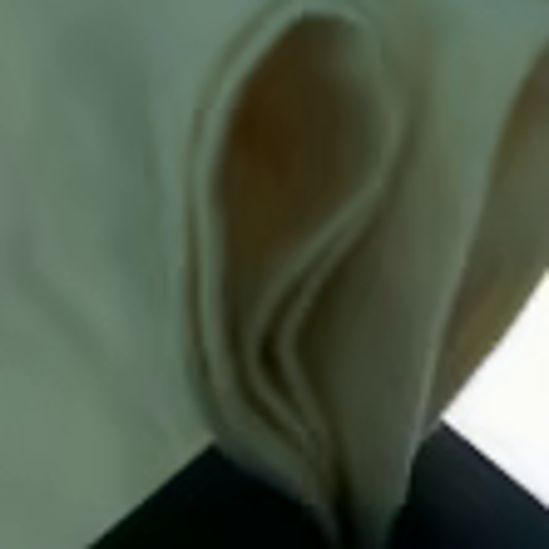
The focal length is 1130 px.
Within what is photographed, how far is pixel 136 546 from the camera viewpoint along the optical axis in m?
0.112

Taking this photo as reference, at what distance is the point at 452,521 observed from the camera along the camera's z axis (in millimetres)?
118

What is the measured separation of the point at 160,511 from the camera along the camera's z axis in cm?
12.1

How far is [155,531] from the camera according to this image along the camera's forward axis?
11.6cm

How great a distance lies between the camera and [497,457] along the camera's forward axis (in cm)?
26.4

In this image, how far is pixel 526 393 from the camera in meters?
0.257
